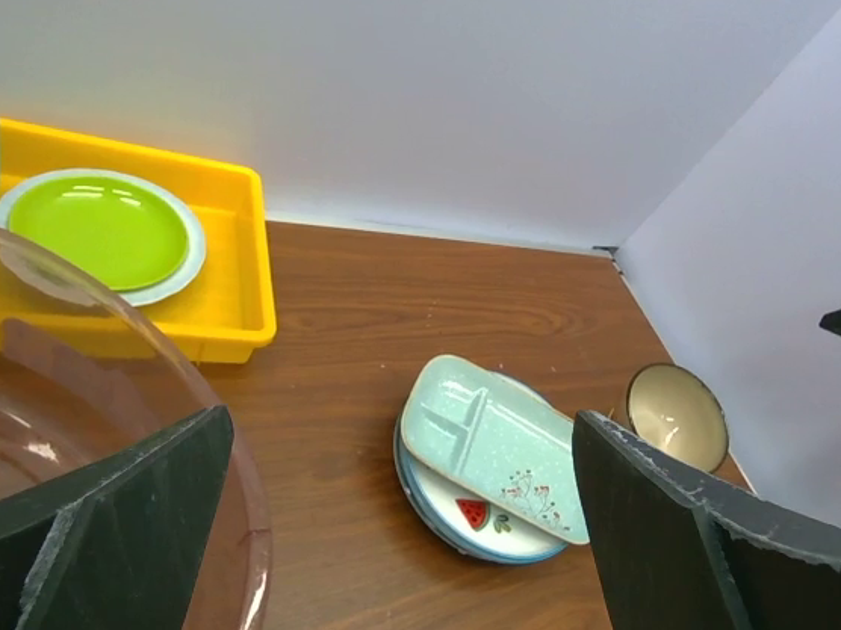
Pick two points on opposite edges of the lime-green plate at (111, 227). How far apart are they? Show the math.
Actual size ≈ 15.1 cm
Edges: (37, 185), (178, 267)
Size in pixels = sqrt((178 - 37)^2 + (267 - 185)^2) = 163 px
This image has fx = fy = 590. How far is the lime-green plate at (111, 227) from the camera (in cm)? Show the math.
Distance = focal length * actual size / size in pixels = 590 * 15.1 / 163 = 54.7 cm
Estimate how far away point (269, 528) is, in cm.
34.4
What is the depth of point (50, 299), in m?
0.40
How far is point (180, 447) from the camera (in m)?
0.12
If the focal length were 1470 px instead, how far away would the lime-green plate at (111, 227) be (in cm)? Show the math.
Distance = focal length * actual size / size in pixels = 1470 * 15.1 / 163 = 136.2 cm
